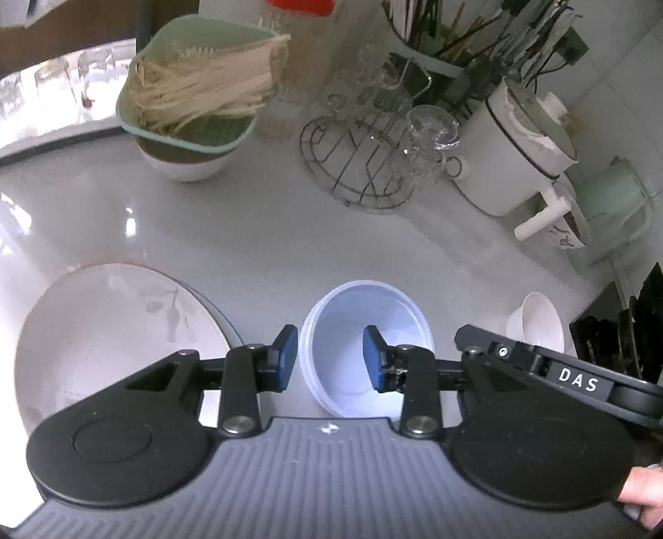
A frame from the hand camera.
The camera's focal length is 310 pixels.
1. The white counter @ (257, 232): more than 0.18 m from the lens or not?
Yep.
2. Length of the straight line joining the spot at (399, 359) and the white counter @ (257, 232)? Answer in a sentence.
Going straight from the spot at (399, 359) to the white counter @ (257, 232) covers 0.232 m.
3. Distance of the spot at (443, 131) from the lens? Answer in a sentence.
The estimated depth of the spot at (443, 131) from the camera is 0.285 m.
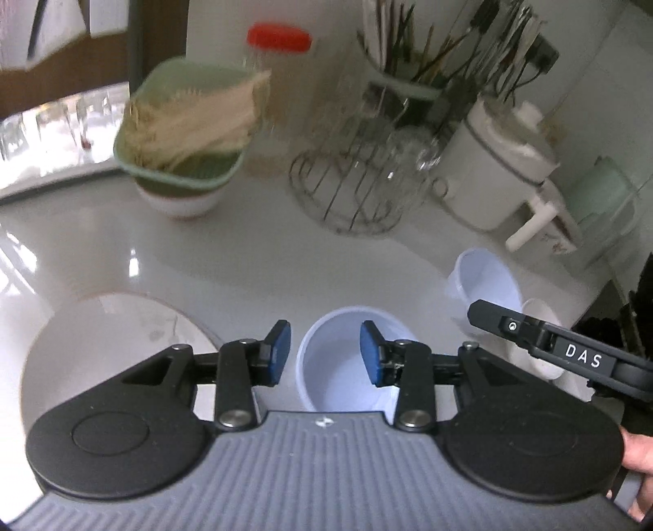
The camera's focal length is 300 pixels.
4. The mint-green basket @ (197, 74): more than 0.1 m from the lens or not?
Yep.
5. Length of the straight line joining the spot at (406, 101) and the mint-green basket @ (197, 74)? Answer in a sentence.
Going straight from the spot at (406, 101) to the mint-green basket @ (197, 74) covers 0.345 m.
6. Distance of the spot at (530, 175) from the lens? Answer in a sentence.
The estimated depth of the spot at (530, 175) from the camera is 0.364 m.
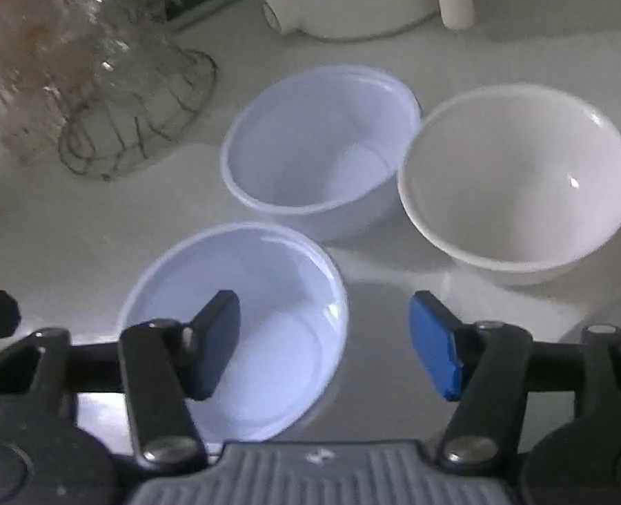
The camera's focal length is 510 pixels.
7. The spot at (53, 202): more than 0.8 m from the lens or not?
Nope.
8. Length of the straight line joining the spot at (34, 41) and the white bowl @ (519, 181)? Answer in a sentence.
Going straight from the spot at (34, 41) to the white bowl @ (519, 181) covers 0.430 m.
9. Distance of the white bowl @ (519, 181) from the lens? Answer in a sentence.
The estimated depth of the white bowl @ (519, 181) from the camera is 0.274 m.
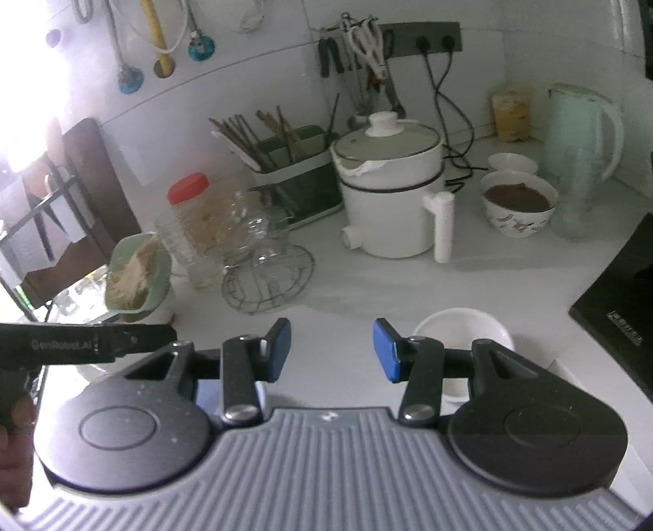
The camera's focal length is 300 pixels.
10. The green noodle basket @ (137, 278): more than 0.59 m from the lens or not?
Nope.
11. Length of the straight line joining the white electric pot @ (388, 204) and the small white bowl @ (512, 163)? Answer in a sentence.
Going straight from the white electric pot @ (388, 204) to the small white bowl @ (512, 163) covers 0.363 m.
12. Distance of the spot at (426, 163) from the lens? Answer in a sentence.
The estimated depth of the spot at (426, 163) from the camera is 0.385 m.
